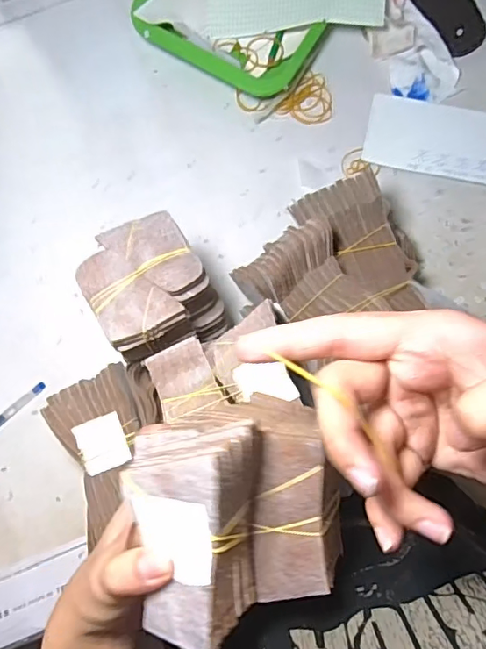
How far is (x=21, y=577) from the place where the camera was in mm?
512

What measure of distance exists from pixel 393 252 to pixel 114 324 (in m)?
0.269

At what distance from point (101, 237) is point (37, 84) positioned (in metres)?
0.307

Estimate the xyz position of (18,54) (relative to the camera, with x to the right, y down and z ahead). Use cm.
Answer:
(-26.3, -31.7, 64.6)

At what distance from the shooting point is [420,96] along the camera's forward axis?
620 millimetres

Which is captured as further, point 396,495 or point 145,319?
point 145,319

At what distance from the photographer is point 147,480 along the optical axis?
9.89 inches

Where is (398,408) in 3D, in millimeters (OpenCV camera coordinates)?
(73, 39, 239)

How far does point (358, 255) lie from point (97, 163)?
12.40 inches

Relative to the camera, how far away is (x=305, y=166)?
1.981 feet

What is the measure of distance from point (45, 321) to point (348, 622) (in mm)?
431

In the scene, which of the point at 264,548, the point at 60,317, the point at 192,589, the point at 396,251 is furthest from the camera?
the point at 60,317

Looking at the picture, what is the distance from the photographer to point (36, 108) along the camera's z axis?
625 mm

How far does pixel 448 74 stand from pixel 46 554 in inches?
26.96

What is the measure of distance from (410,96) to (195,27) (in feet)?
0.871

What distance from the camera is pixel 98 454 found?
435mm

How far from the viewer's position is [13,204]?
1.982ft

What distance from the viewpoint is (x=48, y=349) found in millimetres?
569

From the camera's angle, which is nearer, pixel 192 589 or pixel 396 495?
pixel 396 495

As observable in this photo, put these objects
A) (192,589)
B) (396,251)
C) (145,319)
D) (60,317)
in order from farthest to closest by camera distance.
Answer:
(60,317), (396,251), (145,319), (192,589)

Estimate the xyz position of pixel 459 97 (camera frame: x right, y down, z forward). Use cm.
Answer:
(25.4, -26.5, 61.4)

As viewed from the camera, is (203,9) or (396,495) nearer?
(396,495)

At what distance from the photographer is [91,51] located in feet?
2.068
